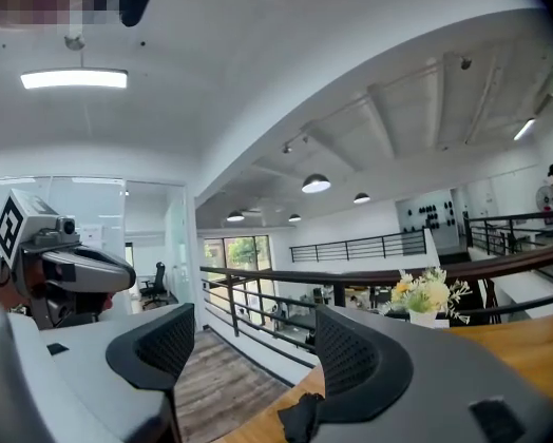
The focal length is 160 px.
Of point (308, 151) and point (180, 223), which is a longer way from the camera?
point (308, 151)
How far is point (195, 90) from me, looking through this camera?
5.7 feet
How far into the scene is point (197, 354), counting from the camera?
4.5 feet
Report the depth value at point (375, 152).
14.5 feet
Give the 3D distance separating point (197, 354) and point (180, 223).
6.3 feet
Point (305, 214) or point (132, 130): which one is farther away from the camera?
point (305, 214)
